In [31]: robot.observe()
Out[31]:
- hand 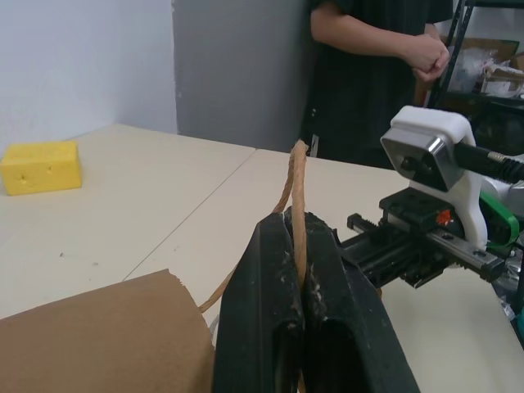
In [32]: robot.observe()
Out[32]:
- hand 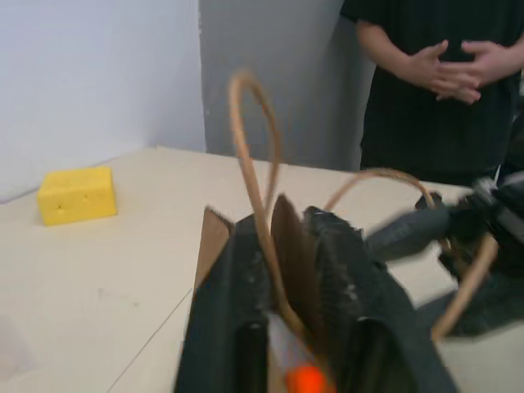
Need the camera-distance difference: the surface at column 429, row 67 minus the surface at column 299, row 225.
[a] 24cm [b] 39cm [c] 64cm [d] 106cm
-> c
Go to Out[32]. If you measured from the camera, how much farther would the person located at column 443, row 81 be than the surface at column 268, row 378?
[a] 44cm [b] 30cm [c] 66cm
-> c
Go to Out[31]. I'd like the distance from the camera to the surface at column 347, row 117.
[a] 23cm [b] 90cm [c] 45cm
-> b
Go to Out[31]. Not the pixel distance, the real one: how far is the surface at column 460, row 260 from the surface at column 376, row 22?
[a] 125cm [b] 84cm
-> b
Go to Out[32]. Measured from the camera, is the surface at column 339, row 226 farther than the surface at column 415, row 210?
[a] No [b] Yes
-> a
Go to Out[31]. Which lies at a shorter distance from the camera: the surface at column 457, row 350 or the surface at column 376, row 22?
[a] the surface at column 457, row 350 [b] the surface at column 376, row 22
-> a
